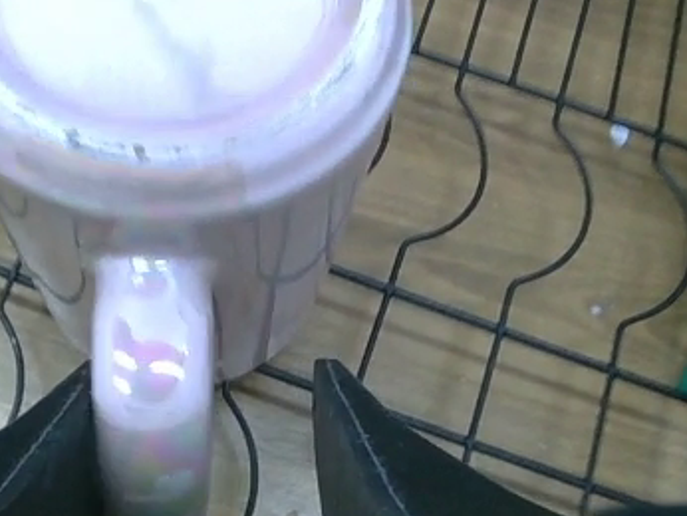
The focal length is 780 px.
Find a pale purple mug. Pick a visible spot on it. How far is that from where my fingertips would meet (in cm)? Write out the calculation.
Where the fingertips would meet: at (212, 379), depth ≈ 14.9 cm
Pale purple mug: at (159, 74), depth ≈ 11.9 cm
Ahead = object depth - fingertip depth = 11.9 - 14.9 = -3.0 cm
Right of the fingertips ≈ -0.7 cm
Down from the fingertips ≈ -5.0 cm
Straight-line distance = √(ahead² + right² + down²) = √((-3.0)² + (-0.7)² + (-5.0)²) = 5.9 cm
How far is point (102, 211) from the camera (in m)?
0.117
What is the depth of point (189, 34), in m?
0.122
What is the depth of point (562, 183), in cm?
28.2
